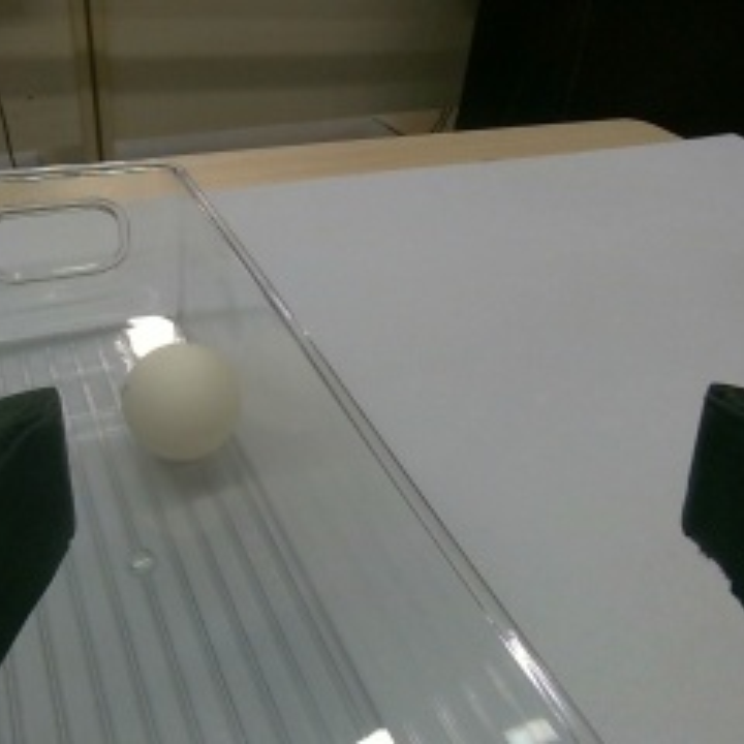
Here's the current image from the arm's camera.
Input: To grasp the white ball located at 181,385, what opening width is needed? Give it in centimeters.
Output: Around 4.0 cm
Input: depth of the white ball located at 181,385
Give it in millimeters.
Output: Around 231 mm
